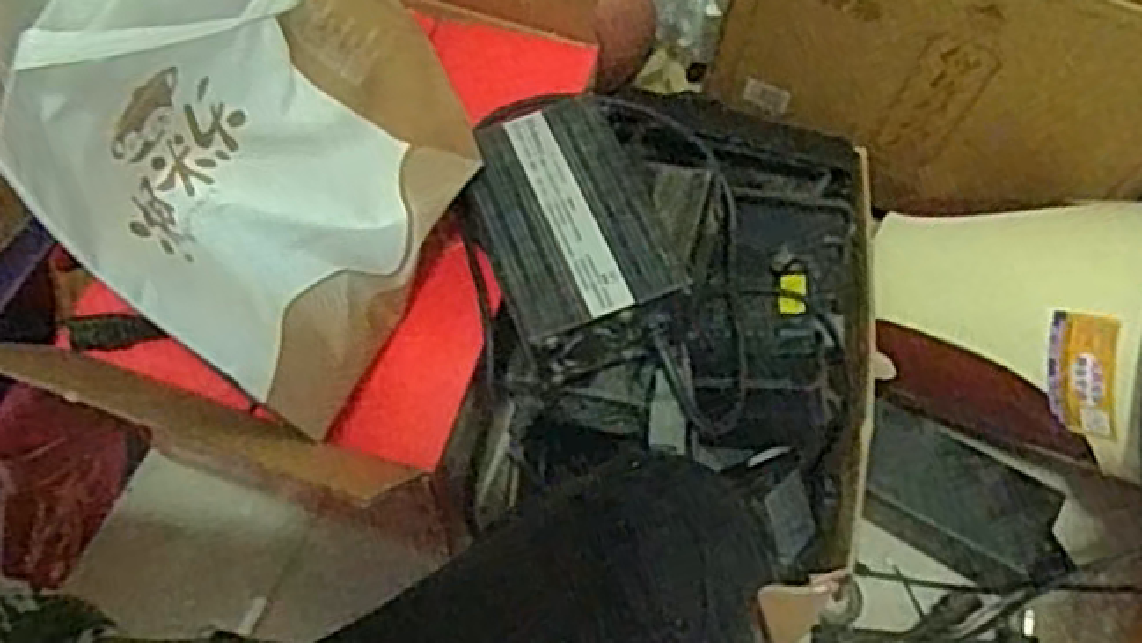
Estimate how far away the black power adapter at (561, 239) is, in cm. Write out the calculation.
Opposite edges: (519, 107), (606, 321)
Real span ≈ 16.0 cm
Apparent span = √((606 - 519)² + (321 - 107)²) = 231 px
Focal length ≈ 1120 px
Distance from the camera = focal length × real span / apparent span = 1120 × 16.0 / 231 = 77.6 cm
